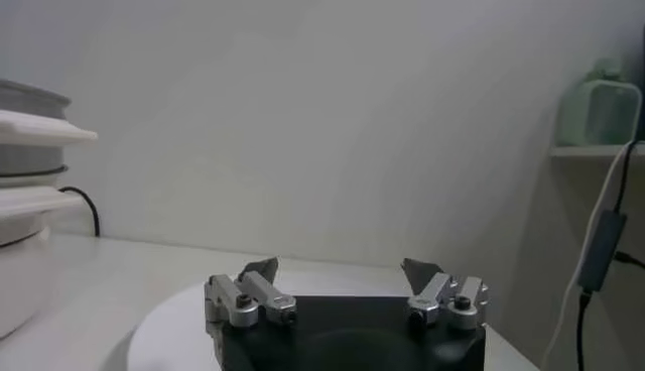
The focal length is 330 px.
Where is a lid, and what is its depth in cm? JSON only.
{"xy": [25, 129], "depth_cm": 24.1}
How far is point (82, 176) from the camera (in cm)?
58.4
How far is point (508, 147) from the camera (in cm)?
65.4
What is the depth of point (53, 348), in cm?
28.9
